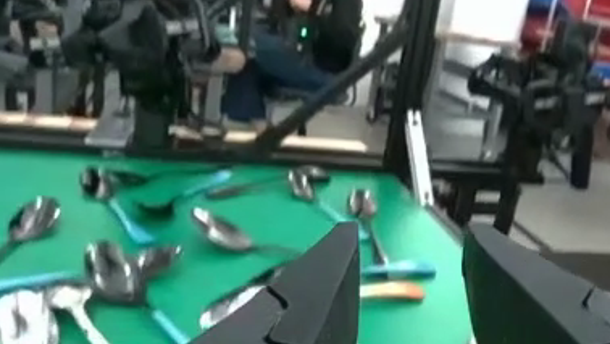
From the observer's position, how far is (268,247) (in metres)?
0.532

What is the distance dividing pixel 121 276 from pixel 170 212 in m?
0.160

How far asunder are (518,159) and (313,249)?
85.9 centimetres

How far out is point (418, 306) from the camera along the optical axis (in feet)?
1.515

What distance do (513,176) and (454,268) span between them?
39.7 cm

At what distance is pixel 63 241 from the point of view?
1.647 ft

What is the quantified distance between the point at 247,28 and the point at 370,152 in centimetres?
149.4

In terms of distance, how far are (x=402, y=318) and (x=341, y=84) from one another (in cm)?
41.9

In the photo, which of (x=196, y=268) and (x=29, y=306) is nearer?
(x=29, y=306)

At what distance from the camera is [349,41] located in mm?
2379

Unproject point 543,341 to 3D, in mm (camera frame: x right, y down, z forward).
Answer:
(32, 23, 67)

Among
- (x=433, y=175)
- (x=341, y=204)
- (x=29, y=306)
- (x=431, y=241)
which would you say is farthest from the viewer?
(x=433, y=175)

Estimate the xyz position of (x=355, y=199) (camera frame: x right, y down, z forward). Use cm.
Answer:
(6.4, 3.4, 64.7)

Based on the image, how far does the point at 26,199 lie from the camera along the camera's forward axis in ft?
1.889

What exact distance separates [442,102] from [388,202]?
157.70 inches

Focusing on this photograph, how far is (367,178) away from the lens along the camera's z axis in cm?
78.2

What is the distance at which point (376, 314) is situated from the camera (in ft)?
1.456

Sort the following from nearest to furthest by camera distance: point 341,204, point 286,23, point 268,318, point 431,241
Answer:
point 268,318 < point 431,241 < point 341,204 < point 286,23

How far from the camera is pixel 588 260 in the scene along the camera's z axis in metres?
2.829

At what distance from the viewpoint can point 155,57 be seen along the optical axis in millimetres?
567

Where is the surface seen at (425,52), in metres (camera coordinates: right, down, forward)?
(0.180, -0.178, 0.761)

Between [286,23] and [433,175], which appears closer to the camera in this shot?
[433,175]

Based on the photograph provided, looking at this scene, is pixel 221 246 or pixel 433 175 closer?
pixel 221 246
